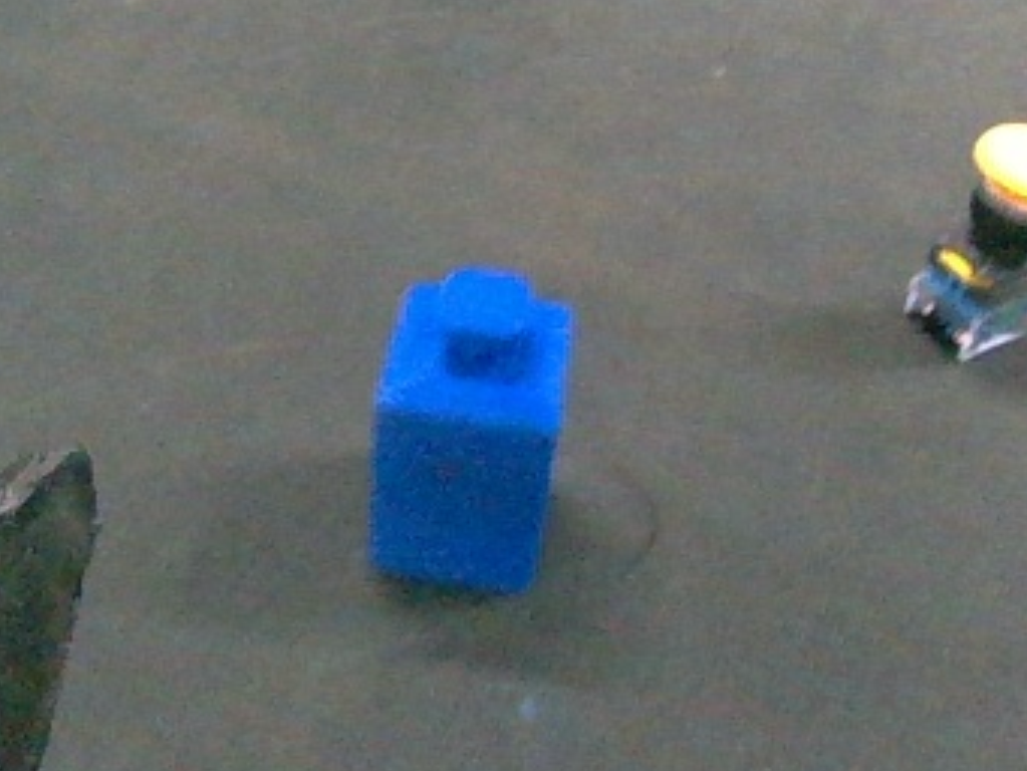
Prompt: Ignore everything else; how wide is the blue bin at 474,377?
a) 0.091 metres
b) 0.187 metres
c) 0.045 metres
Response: c)

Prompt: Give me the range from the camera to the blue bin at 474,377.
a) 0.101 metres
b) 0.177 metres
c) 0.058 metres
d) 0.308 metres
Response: d)

